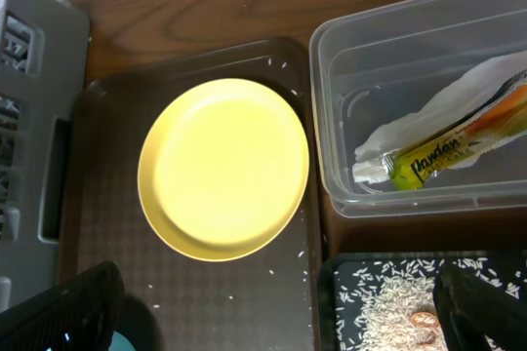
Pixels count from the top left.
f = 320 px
Input: Looking at this image, if the gripper moves 40cm forward, will the fingertips stop short of the plate at 223,168? Return a boolean.
Output: False
Input: Versus the napkin at 424,112, is the plate at 223,168 further right or further left in the image?
Output: Left
Input: Would the green-and-yellow wrapper have to shift to the right or to the left to be centred horizontally in the shot?
Output: Left
